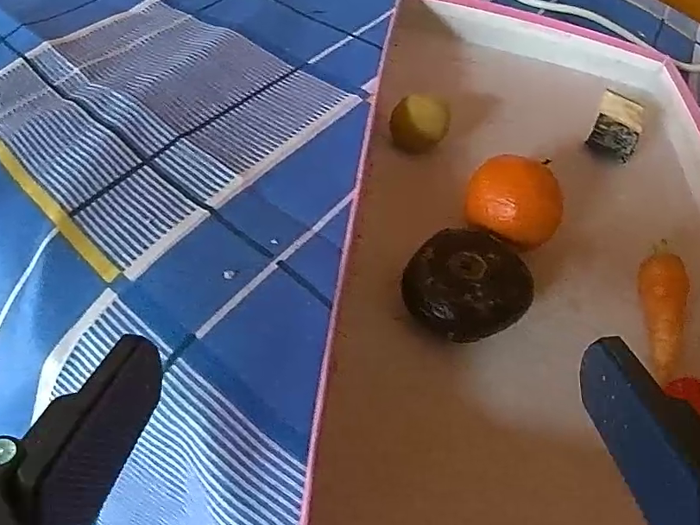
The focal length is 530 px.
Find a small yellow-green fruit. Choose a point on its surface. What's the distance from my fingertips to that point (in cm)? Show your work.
Where the fingertips would meet: pixel (368, 323), depth ≈ 13.1 cm
Small yellow-green fruit: pixel (419, 122), depth ≈ 23.1 cm
Ahead = object depth - fingertip depth = 23.1 - 13.1 = 10.0 cm
Right of the fingertips ≈ 2.2 cm
Down from the fingertips ≈ -6.3 cm
Straight-line distance = sqrt(ahead^2 + right^2 + down^2) = sqrt(10.0^2 + 2.2^2 + (-6.3)^2) = 12.0 cm
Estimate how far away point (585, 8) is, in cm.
40.4
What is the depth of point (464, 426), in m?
0.158
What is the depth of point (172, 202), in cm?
20.4
